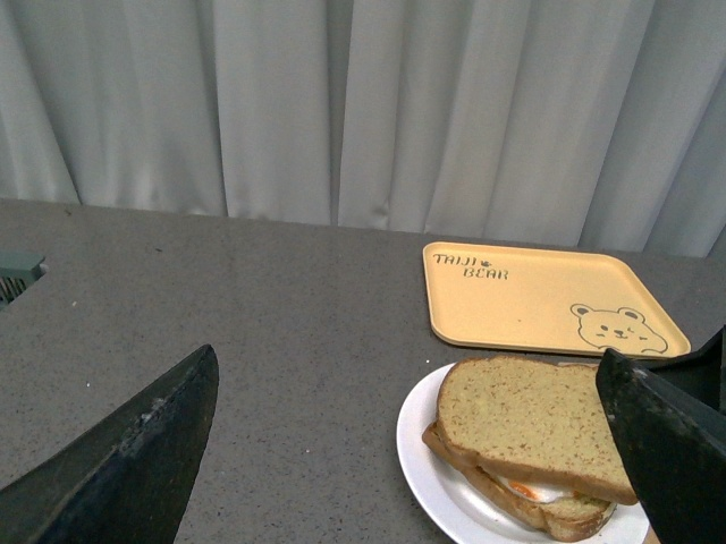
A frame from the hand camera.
Seen from the camera, the spot at pixel (x=312, y=27) lies at a depth of 58.8 cm.
The range from the camera to the spot at pixel (x=649, y=246) is 75.5 cm.
The depth of the spot at pixel (x=360, y=363) is 48.7 cm.
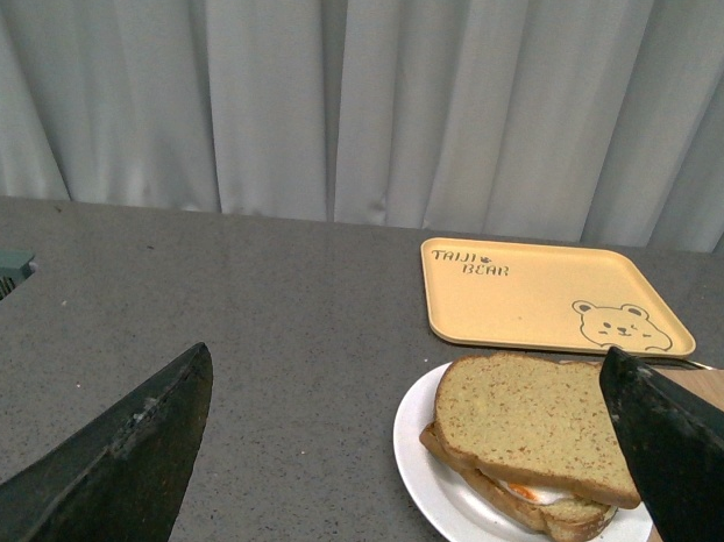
Seen from the camera, the spot at pixel (x=672, y=350) lies at a depth of 53.0 cm.
The range from the camera to the spot at pixel (x=292, y=437) is 40.2 cm.
The depth of the spot at pixel (x=688, y=213) is 73.0 cm.
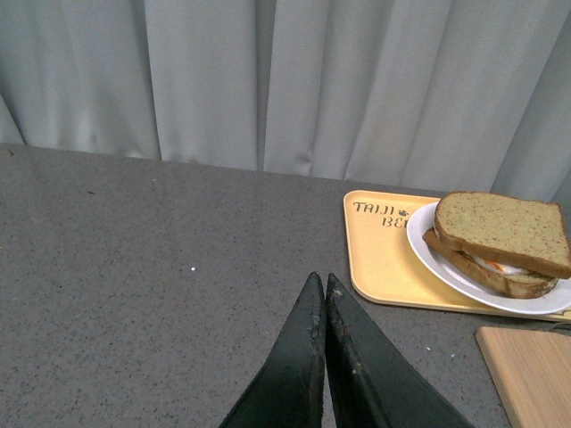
Seen from the camera, the spot at pixel (x=558, y=37) lies at a depth of 48.0 cm.
The range from the camera to the spot at pixel (x=507, y=61) is 49.0 cm.
The depth of the spot at pixel (x=197, y=413) is 29.6 cm.
